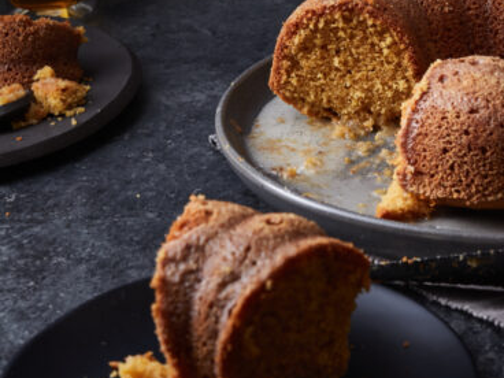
please estimate depth for the bundt cake at pixel (254, 304)
[centimeters]
=> The camera is 63.0 cm from the bundt cake at pixel (254, 304).
How far away does the spot at (54, 152) sit from the point where this was shot? [centimeters]
=> Roughly 87.8 cm from the viewpoint.
Is it the spot at (103, 275) or the spot at (222, 233) that's closer to the camera?
=> The spot at (222, 233) is the nearer one.
Estimate the camera's range to the spot at (11, 66). [centimeters]
=> It's about 92.1 cm away.
I want to know how far the bundt cake at pixel (254, 304) is from the spot at (11, 66). [centimeters]
=> Roughly 34.7 cm in a straight line.
